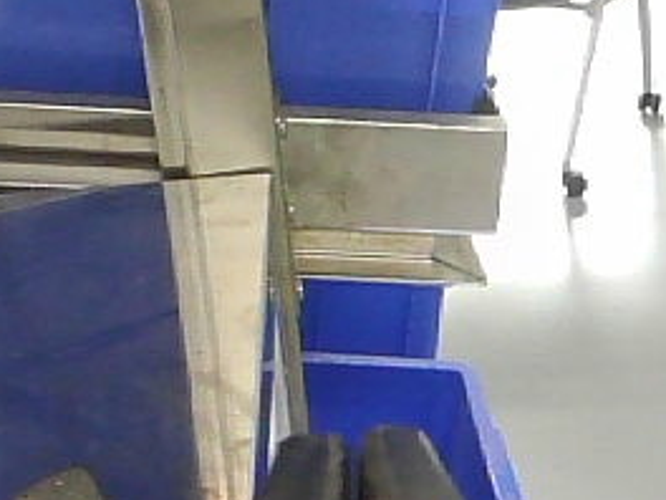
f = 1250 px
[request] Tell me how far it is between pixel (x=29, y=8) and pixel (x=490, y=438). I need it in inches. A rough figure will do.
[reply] About 32 inches, straight-line.
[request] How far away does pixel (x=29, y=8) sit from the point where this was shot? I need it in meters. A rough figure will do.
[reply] It's roughly 0.73 meters from the lens.
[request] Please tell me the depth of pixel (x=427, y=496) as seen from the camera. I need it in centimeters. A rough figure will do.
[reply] Close to 10 centimeters.
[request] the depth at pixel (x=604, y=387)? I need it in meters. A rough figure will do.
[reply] 2.55 meters from the camera.
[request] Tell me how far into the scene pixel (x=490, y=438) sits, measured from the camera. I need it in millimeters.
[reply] Close to 1360 millimeters.
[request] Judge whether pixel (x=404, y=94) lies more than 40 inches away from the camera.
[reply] No.
